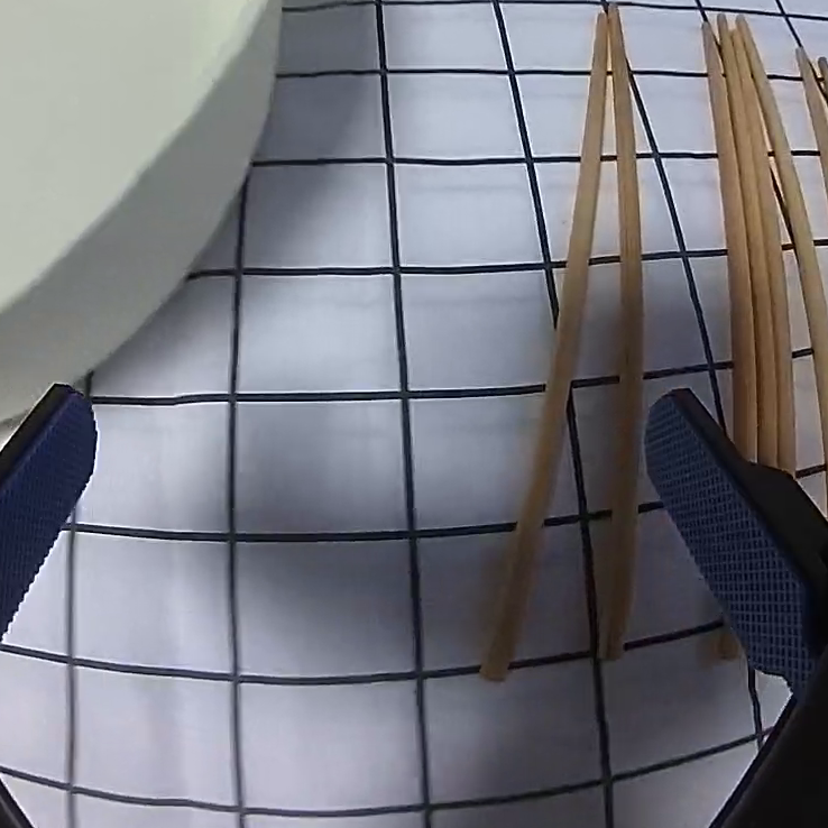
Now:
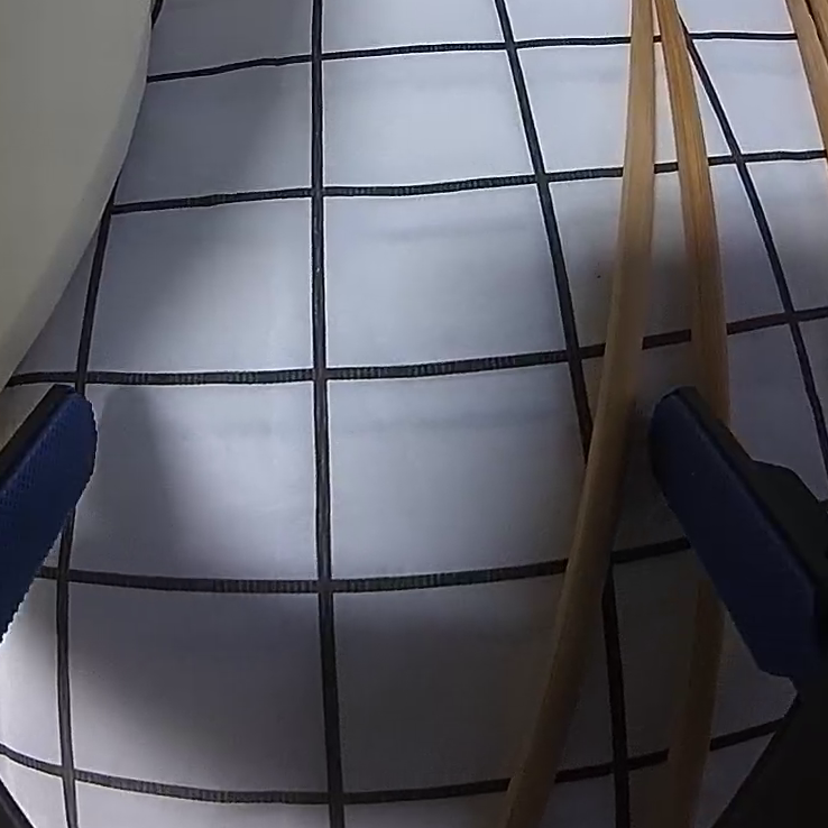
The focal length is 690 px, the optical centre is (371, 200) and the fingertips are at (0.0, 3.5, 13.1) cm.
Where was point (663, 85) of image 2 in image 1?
[611, 104]
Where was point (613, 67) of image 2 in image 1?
[578, 90]
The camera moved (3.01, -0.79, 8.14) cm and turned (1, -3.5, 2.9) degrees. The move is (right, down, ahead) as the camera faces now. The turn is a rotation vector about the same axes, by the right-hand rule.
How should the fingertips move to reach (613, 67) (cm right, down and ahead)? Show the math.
Match in image 1: (578, 90)
Lens distortion: small
Corrected for the turn = (578, 90) rotated by (-1, 3.5, -2.9) degrees = (619, 89)
Parallax in y = 89 - 67 = 22 px
Pixels from centre = 89 - 200 = -111 px
Depth = (focal length * move down - pixels from centre * move ahead) / parallax = (690 * (-0.79) - (-111) * 8.14) / 22 = (-545.1 - (-903.54)) / 22 = 358.44 / 22 = 16.3 cm
Right of the camera ≈ 6.0 cm
Down from the camera ≈ -3.3 cm
From the fingertips = (right, down, depth) - fingertips = (6.0, -3.3, 16.3) - (0.0, 3.5, 13.1) = (6.0, -6.8, 3.2) cm
Is that point where the fingertips would close? no
